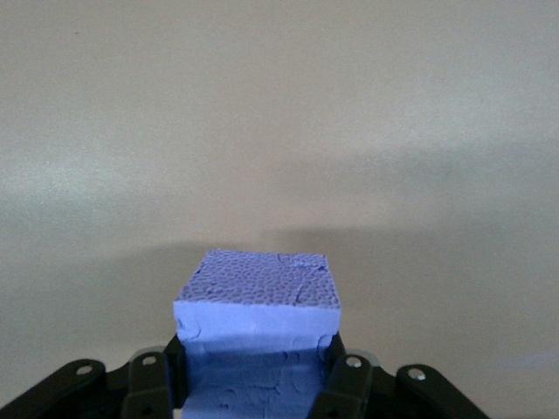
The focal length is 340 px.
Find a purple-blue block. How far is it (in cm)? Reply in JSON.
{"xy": [257, 314], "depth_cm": 12.0}
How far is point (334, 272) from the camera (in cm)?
26.8
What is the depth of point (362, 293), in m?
0.271
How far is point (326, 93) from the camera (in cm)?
25.2
